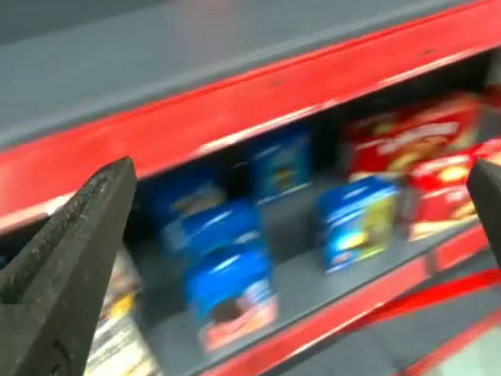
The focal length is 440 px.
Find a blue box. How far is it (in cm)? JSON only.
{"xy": [356, 206], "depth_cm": 56.8}
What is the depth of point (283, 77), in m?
0.285
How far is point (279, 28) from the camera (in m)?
0.309
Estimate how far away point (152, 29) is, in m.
0.320
